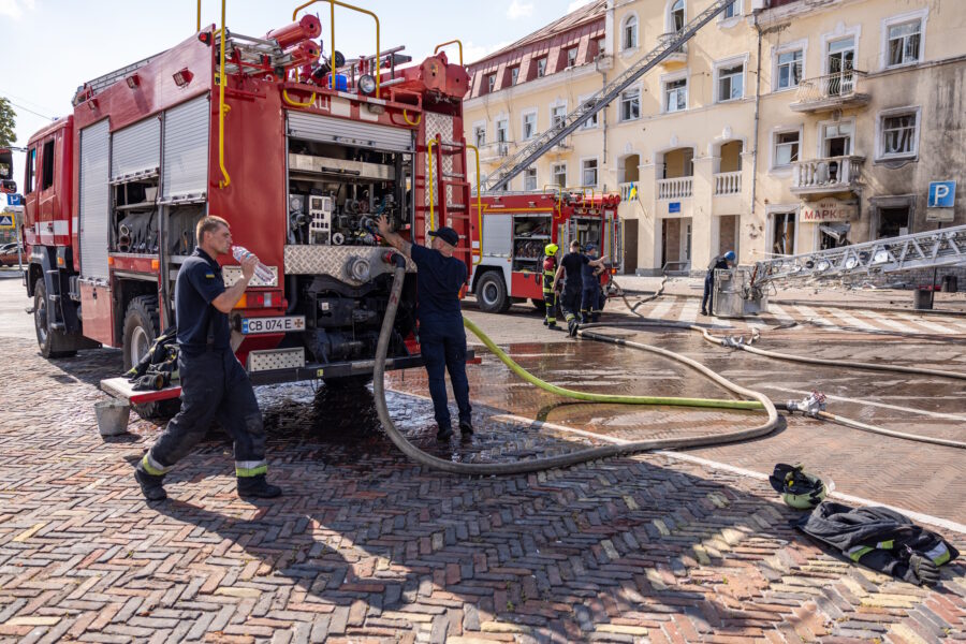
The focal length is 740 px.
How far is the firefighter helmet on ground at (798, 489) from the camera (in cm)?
462.1
